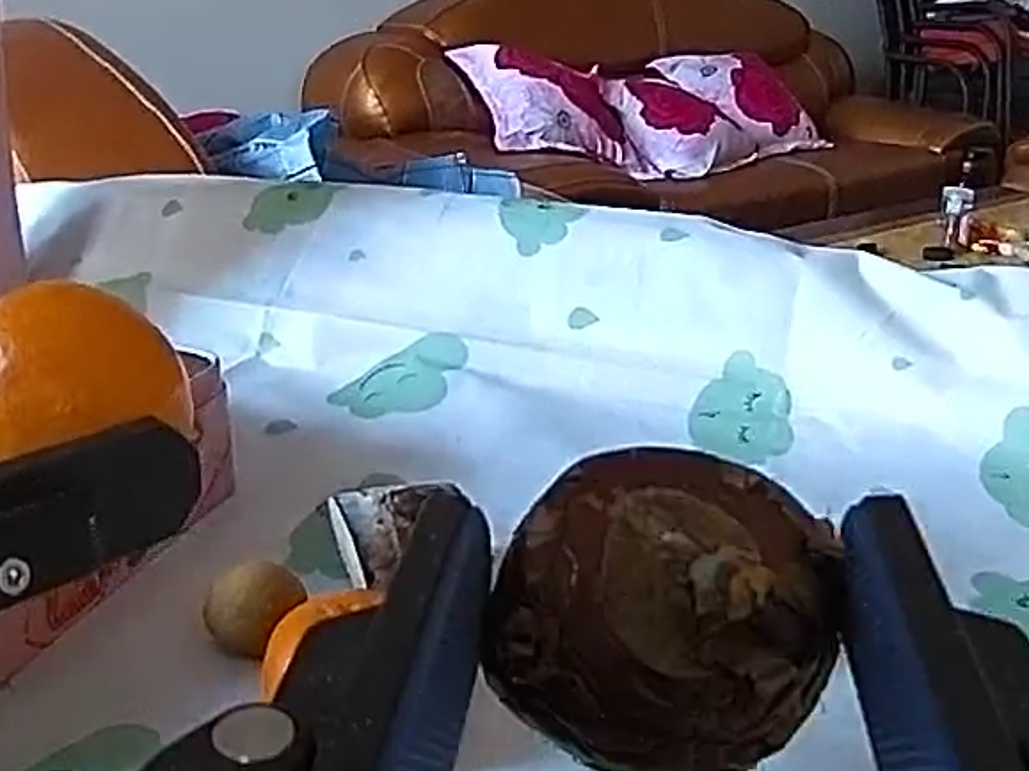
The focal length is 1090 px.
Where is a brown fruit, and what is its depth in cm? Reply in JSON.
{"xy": [667, 615], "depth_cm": 10.7}
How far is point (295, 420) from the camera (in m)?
0.42
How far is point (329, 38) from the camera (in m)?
2.88
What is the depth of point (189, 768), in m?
0.07
